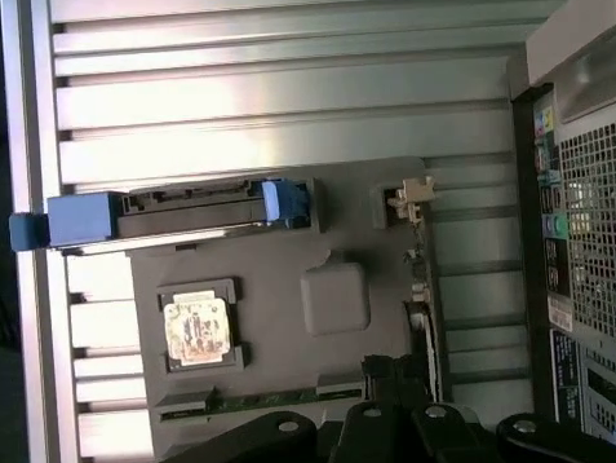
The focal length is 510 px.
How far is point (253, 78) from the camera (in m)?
0.372
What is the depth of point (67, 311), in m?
0.368
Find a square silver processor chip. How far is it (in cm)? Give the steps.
Location: (196, 323)
Opposite edges: (193, 293), (201, 364)
Apparent size = √((201 − 193)² + (364 − 293)²) = 71 px
True size ≈ 4.9 cm
Distance = focal length × true size / apparent size = 510 × 4.9 / 71 = 35.2 cm
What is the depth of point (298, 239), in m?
0.361
